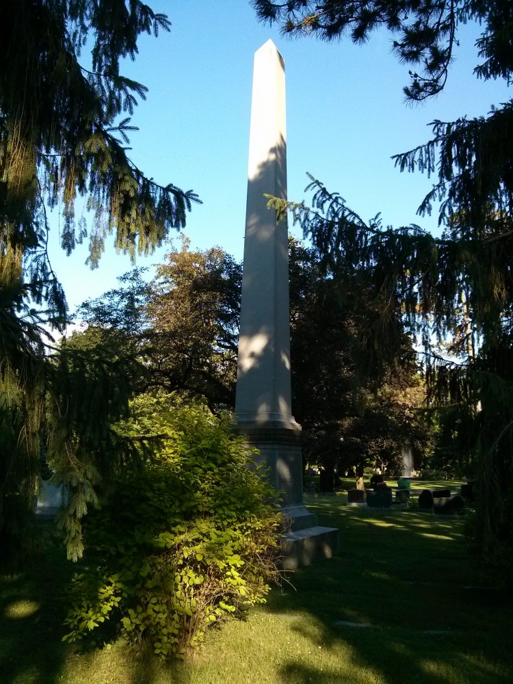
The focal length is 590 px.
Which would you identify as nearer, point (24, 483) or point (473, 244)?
point (24, 483)

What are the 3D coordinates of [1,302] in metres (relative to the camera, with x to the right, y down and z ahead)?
(-1.87, -0.29, 4.30)

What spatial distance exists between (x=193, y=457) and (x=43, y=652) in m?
2.04

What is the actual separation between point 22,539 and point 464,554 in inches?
351

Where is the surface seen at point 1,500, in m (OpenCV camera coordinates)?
(-1.71, 1.06, 3.95)

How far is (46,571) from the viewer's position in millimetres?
7773

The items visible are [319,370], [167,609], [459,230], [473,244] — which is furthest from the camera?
[319,370]

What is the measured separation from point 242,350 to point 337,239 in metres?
4.04

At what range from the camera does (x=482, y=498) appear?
5949 mm

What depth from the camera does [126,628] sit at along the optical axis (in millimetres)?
4758

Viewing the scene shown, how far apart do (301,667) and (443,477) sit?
180 ft

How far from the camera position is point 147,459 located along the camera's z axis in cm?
504

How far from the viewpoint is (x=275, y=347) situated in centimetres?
1014

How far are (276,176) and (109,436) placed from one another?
7.90 metres

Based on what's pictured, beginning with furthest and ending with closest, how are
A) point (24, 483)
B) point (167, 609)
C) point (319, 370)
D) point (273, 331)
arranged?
1. point (319, 370)
2. point (273, 331)
3. point (167, 609)
4. point (24, 483)

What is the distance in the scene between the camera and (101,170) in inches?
200

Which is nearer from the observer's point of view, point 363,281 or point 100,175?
point 100,175

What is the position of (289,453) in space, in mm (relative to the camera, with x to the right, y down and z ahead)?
(558, 1880, 9898)

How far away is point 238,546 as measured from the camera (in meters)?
4.99

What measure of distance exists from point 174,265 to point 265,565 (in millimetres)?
17729

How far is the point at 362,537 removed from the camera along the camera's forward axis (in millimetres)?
13312

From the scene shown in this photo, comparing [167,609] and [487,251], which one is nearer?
[167,609]

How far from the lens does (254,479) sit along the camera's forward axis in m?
5.59
